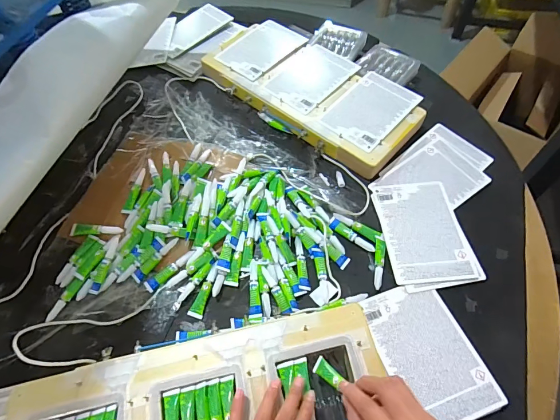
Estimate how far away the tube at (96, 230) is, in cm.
54.7
